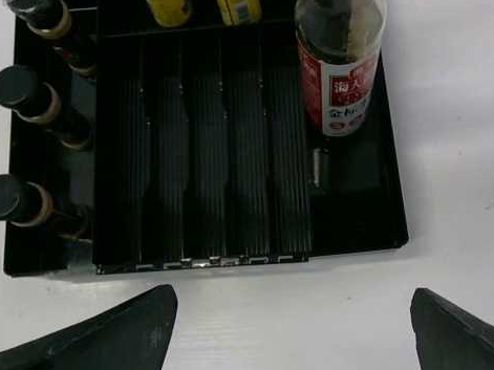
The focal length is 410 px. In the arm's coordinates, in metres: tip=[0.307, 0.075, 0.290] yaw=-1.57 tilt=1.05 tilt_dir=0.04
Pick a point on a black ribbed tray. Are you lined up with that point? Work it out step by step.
Black ribbed tray: pixel (215, 173)
Where the gripper would land if lowered vertically: (323, 311)
Offset right in the image ≈ -0.115 m
Offset up in the image ≈ 0.145 m
Image right, in the arm's axes = (cos(yaw), sin(yaw)) = (cos(-1.57), sin(-1.57)) = (0.001, -1.000)
Image up, in the arm's axes = (-sin(yaw), cos(yaw)) = (1.000, 0.001)
Move = offset right × image right + offset up × image up = -0.115 × (0.001, -1.000) + 0.145 × (1.000, 0.001) = (0.145, 0.115) m
Target = tip + move = (0.307, 0.075) + (0.145, 0.115) = (0.452, 0.190) m
Distance to move = √(0.145² + 0.115²) = 0.185 m
Lined up (within 0.02 m)? 0.185 ≥ 0.02, so no
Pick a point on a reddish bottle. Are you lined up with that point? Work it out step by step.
Reddish bottle: pixel (341, 27)
Where the gripper would land if lowered vertically: (323, 311)
Offset right in the image ≈ 0.019 m
Offset up in the image ≈ 0.182 m
Image right, in the arm's axes = (cos(yaw), sin(yaw)) = (cos(-1.57), sin(-1.57)) = (0.001, -1.000)
Image up, in the arm's axes = (-sin(yaw), cos(yaw)) = (1.000, 0.001)
Move = offset right × image right + offset up × image up = 0.019 × (0.001, -1.000) + 0.182 × (1.000, 0.001) = (0.182, -0.019) m
Target = tip + move = (0.307, 0.075) + (0.182, -0.019) = (0.489, 0.056) m
Distance to move = √(0.182² + (-0.019)²) = 0.183 m
Lined up (within 0.02 m)? 0.183 ≥ 0.02, so no
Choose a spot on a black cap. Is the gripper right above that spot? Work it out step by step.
Black cap: pixel (7, 199)
Where the gripper would land if lowered vertically: (323, 311)
Offset right in the image ≈ -0.253 m
Offset up in the image ≈ 0.086 m
Image right, in the arm's axes = (cos(yaw), sin(yaw)) = (cos(-1.57), sin(-1.57)) = (0.001, -1.000)
Image up, in the arm's axes = (-sin(yaw), cos(yaw)) = (1.000, 0.001)
Move = offset right × image right + offset up × image up = -0.253 × (0.001, -1.000) + 0.086 × (1.000, 0.001) = (0.086, 0.253) m
Target = tip + move = (0.307, 0.075) + (0.086, 0.253) = (0.393, 0.328) m
Distance to move = √(0.086² + 0.253²) = 0.267 m
Lined up (within 0.02 m)? 0.267 ≥ 0.02, so no
